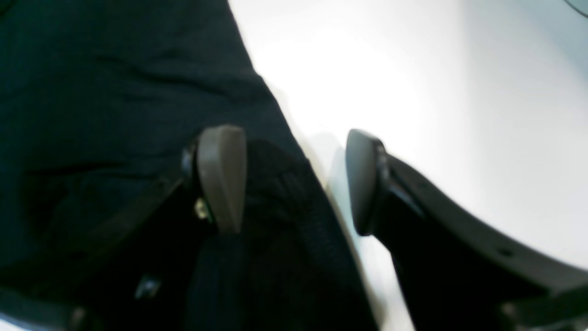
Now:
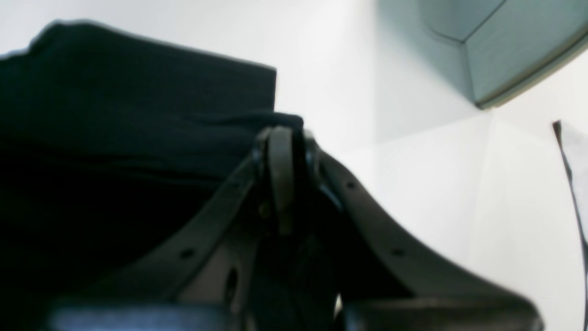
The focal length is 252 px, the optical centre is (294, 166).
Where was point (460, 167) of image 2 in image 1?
out of view
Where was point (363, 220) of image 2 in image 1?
on the gripper
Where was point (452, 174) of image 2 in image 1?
out of view
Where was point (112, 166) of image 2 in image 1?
out of view
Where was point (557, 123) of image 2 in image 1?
out of view
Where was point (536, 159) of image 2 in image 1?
out of view
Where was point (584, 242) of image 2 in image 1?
out of view
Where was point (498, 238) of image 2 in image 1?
out of view
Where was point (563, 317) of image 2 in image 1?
out of view
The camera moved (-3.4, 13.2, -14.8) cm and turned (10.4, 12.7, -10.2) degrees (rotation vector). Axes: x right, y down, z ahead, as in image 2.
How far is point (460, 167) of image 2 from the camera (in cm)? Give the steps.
Match in image 1: out of view, so can't triangulate
Depth by eye ≈ 26.5 cm
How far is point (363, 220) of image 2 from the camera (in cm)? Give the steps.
Match in image 1: it moves with the camera, so can't triangulate
Depth by eye ≈ 6.8 cm
